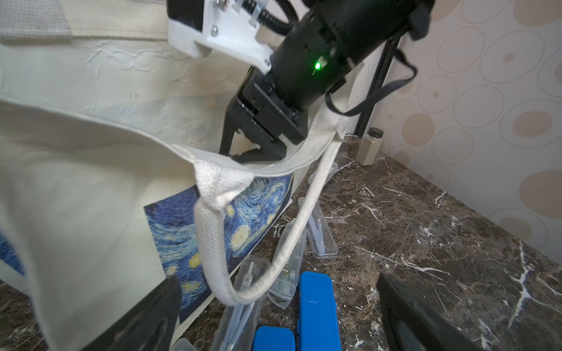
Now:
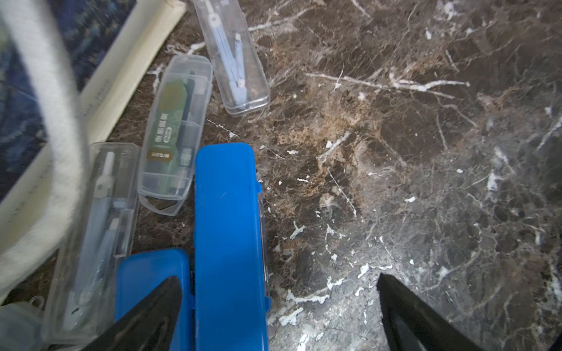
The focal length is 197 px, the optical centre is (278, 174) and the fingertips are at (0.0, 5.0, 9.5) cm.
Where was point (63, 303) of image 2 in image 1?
[218, 347]
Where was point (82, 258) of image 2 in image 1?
[231, 322]
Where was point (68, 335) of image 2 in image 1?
out of view
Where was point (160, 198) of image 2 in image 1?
[276, 296]
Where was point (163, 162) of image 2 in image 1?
[283, 274]
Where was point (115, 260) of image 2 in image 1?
[252, 327]
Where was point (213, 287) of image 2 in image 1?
out of view
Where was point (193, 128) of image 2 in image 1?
[298, 260]
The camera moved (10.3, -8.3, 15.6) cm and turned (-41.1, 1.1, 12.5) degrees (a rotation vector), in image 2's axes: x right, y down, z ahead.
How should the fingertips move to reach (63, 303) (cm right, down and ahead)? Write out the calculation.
Same point in image 1: (218, 347)
Lens distortion: small
Corrected for the turn = (218, 347) rotated by (41.1, -1.1, -12.5) degrees = (246, 182)
Disparity in x = 246 - 63 = 183 px
Pixels from centre = 246 - 278 = -32 px
Depth = (focal length * move right - pixels from centre * move ahead) / disparity = (197 * 10.3 - (-32) * 15.6) / 183 = (2029.1 - (-499.2)) / 183 = 2528.3 / 183 = 13.8 cm
Right of the camera ≈ -15.2 cm
Down from the camera ≈ 8.5 cm
Offset = (right, down, depth) - fingertips = (-15.2, 8.5, 13.8) - (0.0, 5.0, 9.5) = (-15.2, 3.5, 4.3) cm
Between the fingers? no
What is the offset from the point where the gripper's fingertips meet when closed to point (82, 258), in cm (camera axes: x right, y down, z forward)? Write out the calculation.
Same point in image 1: (231, 322)
Lens distortion: small
Corrected for the turn = (231, 322) rotated by (41.1, -1.1, -12.5) degrees = (250, 166)
Disparity in x = 250 - 82 = 168 px
Pixels from centre = 250 - 278 = -28 px
Depth = (focal length * move right - pixels from centre * move ahead) / disparity = (197 * 10.3 - (-28) * 15.6) / 168 = (2029.1 - (-436.8)) / 168 = 2465.9 / 168 = 14.7 cm
Right of the camera ≈ -14.7 cm
Down from the camera ≈ 5.8 cm
Offset = (right, down, depth) - fingertips = (-14.7, 5.8, 14.7) - (0.0, 5.0, 9.5) = (-14.7, 0.8, 5.2) cm
Between the fingers? no
